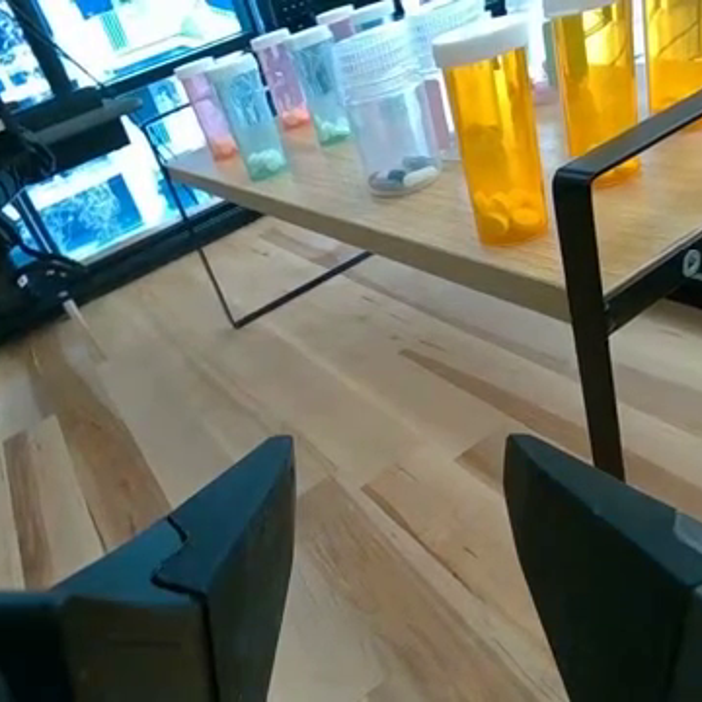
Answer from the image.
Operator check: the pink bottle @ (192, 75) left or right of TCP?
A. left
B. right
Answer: A
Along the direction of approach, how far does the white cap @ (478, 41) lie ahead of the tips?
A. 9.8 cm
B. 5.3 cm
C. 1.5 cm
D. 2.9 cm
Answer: A
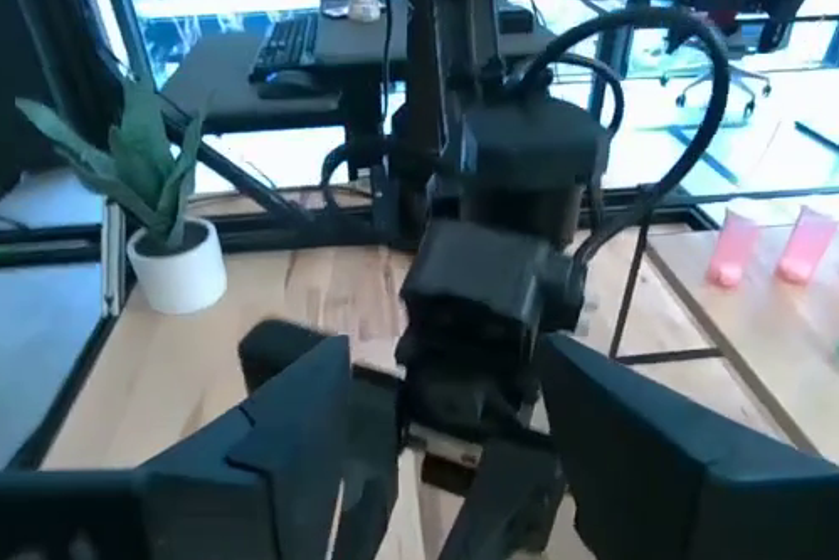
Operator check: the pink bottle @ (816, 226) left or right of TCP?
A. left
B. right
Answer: B
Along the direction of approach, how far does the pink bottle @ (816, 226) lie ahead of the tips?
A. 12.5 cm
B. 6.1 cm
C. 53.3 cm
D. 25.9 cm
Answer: D
